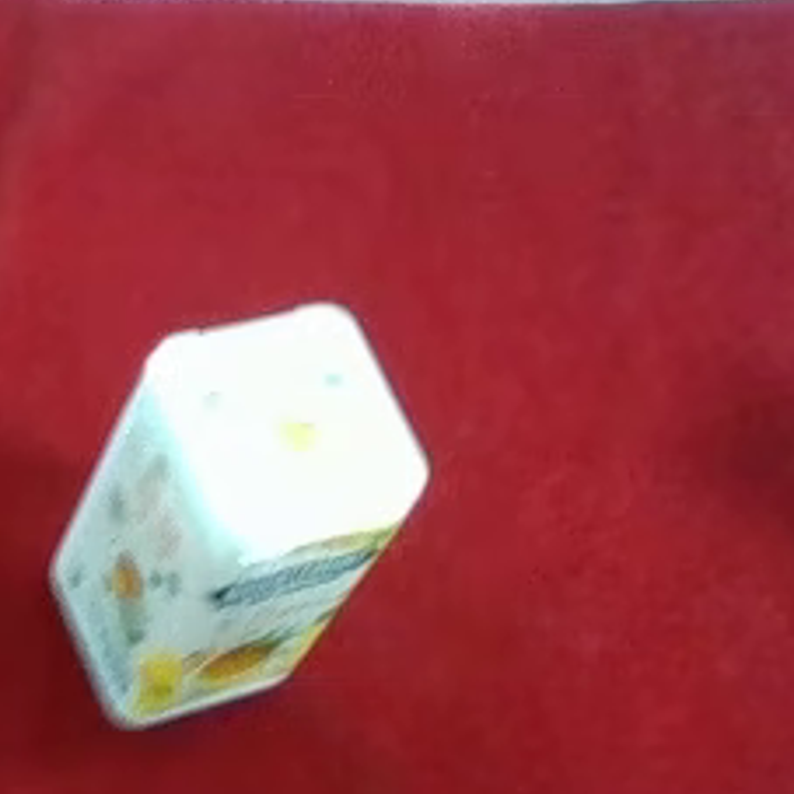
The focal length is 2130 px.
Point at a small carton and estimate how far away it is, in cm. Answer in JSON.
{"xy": [260, 470], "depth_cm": 37.4}
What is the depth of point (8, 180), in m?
0.49
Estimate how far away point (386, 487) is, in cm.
37.8
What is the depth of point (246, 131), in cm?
51.6
